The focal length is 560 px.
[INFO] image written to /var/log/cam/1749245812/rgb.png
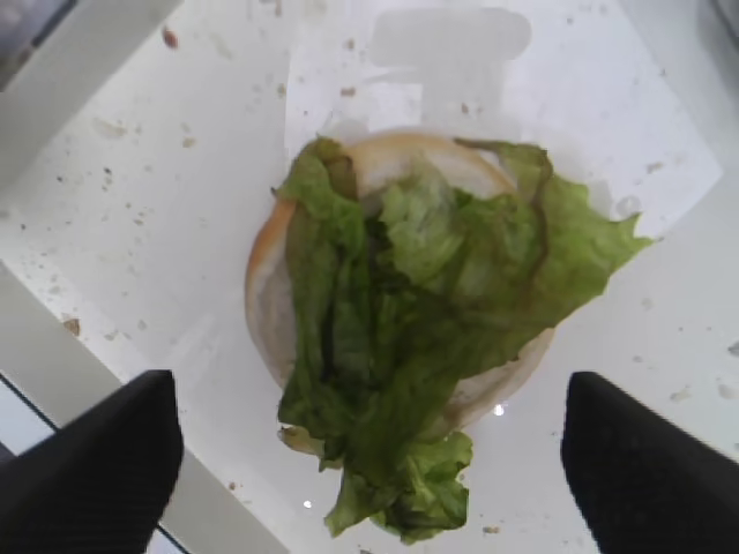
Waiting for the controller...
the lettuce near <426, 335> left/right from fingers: 0.5 in to the right
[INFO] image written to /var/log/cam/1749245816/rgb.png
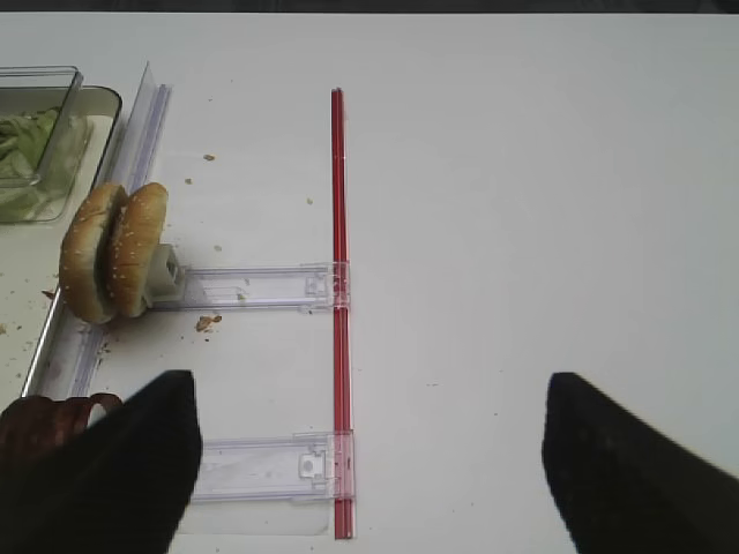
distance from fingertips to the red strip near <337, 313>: 11.0 in
